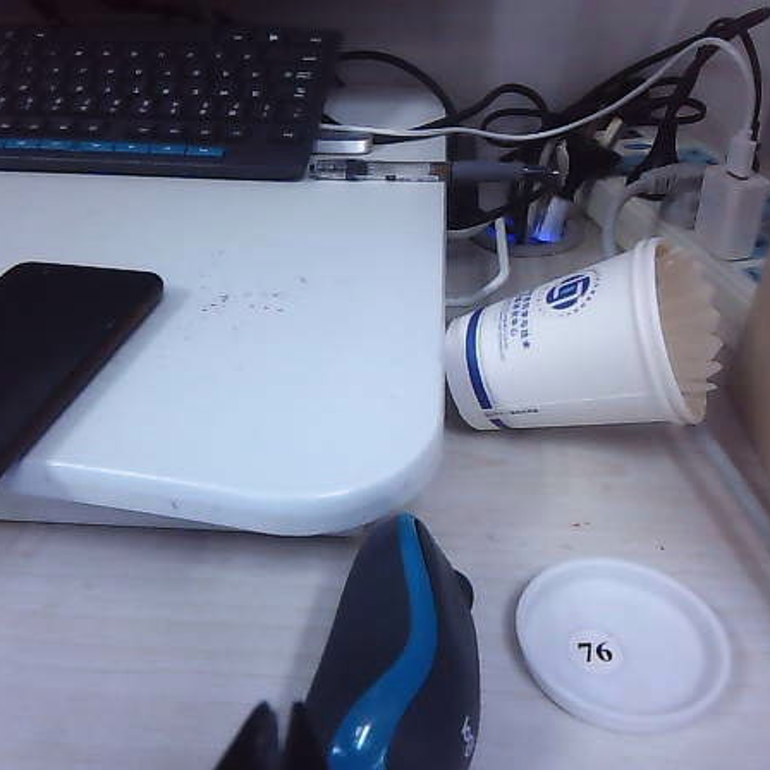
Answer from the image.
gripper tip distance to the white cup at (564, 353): 9.5 in.
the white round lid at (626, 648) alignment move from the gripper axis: Right 3.9 in and down 5.1 in.
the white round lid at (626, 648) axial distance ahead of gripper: 5.0 in.
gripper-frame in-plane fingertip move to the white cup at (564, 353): Right 3.4 in and down 2.4 in.
